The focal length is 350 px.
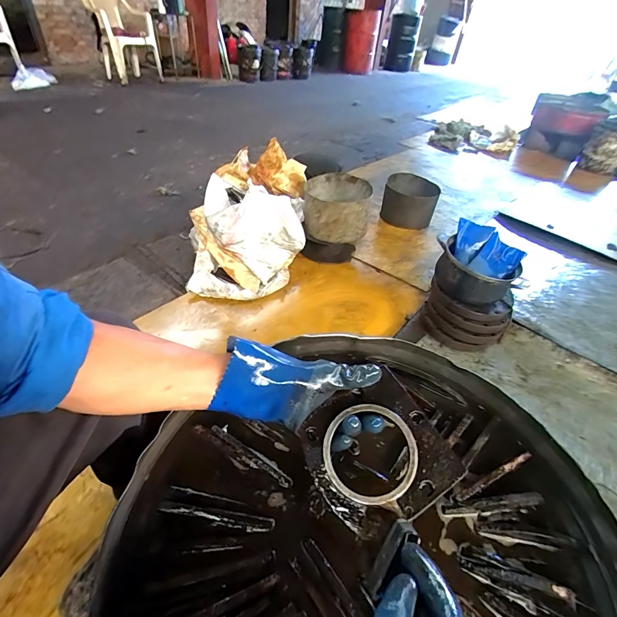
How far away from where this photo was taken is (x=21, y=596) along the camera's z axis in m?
0.648

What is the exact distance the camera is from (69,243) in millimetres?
1541

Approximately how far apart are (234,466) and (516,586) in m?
0.356

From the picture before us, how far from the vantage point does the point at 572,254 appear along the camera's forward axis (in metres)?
1.628

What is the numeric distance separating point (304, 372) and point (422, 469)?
0.172m

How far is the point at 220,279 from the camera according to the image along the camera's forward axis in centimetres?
136.1

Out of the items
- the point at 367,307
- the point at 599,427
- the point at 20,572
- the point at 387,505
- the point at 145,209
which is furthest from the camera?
the point at 145,209

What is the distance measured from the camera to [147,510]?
16.83 inches

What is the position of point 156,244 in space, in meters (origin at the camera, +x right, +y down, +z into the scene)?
(-0.667, -0.281, 1.530)

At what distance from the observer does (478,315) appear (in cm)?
106.1

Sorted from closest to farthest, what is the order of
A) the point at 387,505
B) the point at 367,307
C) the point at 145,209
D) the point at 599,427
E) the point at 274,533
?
the point at 387,505, the point at 274,533, the point at 599,427, the point at 367,307, the point at 145,209

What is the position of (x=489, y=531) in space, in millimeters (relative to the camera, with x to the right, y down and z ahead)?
(226, 279, 436)

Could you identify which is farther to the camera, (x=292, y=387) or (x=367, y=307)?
(x=367, y=307)

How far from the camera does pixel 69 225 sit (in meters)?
1.619

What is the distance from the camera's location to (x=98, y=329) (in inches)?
14.67

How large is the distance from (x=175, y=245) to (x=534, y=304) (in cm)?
149.6

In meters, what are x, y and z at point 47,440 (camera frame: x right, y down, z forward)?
(-0.300, 0.151, 0.401)

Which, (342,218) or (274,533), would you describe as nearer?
(274,533)

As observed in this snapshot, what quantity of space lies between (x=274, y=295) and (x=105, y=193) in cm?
119.4

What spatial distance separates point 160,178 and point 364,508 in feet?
6.862

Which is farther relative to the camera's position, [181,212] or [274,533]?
[181,212]

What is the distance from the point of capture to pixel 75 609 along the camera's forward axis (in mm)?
617

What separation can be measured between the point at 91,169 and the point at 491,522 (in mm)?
2404
